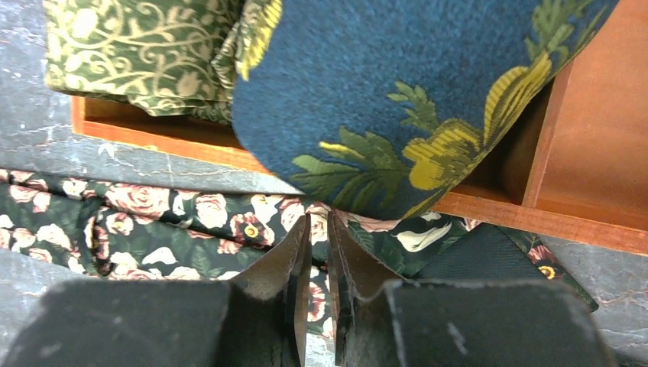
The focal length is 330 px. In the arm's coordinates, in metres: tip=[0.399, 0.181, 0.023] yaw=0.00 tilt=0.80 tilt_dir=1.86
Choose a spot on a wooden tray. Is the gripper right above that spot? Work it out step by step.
Wooden tray: pixel (556, 185)
Going straight down, the gripper lands at: (322, 218)
Error right in the picture ≈ 0.095 m
Error up in the picture ≈ 0.019 m
Picture right, in the arm's axes = (cos(yaw), sin(yaw)) = (cos(0.00), sin(0.00)) = (1.000, 0.000)
Picture up, in the arm's axes = (-sin(yaw), cos(yaw)) = (0.000, 1.000)
Move = error right × picture right + error up × picture up = 0.095 × (1.000, 0.000) + 0.019 × (0.000, 1.000) = (0.095, 0.019) m
New position = tip + move = (0.399, 0.181) + (0.095, 0.019) = (0.494, 0.200) m
Length of the move = √(0.095² + 0.019²) = 0.097 m
Lined up (within 0.02 m)? 0.097 ≥ 0.02, so no
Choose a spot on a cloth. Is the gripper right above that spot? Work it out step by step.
Cloth: pixel (120, 231)
Going straight down, the gripper lands at: (322, 218)
Error right in the picture ≈ -0.123 m
Error up in the picture ≈ -0.015 m
Picture right, in the arm's axes = (cos(yaw), sin(yaw)) = (cos(0.00), sin(0.00)) = (1.000, 0.000)
Picture up, in the arm's axes = (-sin(yaw), cos(yaw)) = (0.000, 1.000)
Move = error right × picture right + error up × picture up = -0.123 × (1.000, 0.000) + (-0.015) × (0.000, 1.000) = (-0.123, -0.015) m
New position = tip + move = (0.399, 0.181) + (-0.123, -0.015) = (0.276, 0.166) m
Length of the move = √((-0.123)² + (-0.015)²) = 0.124 m
Lined up (within 0.02 m)? 0.124 ≥ 0.02, so no
